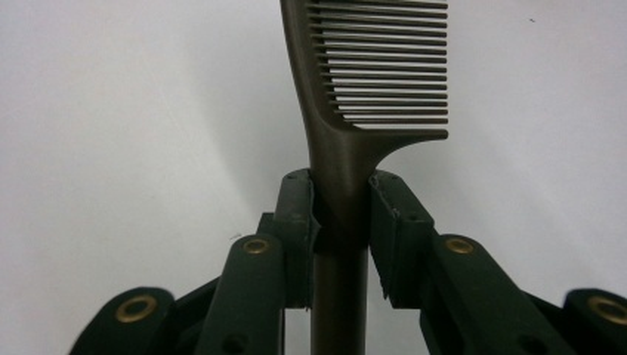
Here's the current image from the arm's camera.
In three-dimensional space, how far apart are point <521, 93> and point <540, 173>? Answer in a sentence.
Between point <521, 93> and point <540, 173>, the distance is 4.5 centimetres.

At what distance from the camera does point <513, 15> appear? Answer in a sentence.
Point <513, 15> has a depth from the camera of 18.7 centimetres.

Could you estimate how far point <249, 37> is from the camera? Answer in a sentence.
The camera is separated from point <249, 37> by 18.3 centimetres.

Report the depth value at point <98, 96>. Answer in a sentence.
The distance from the camera to point <98, 96> comes out to 17.4 centimetres.

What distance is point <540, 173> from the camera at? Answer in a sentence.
The distance from the camera to point <540, 173> comes out to 16.3 centimetres.

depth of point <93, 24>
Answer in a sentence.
Point <93, 24> lies at roughly 18.6 centimetres from the camera.

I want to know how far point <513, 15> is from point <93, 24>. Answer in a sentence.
Between point <513, 15> and point <93, 24>, the distance is 24.5 centimetres.

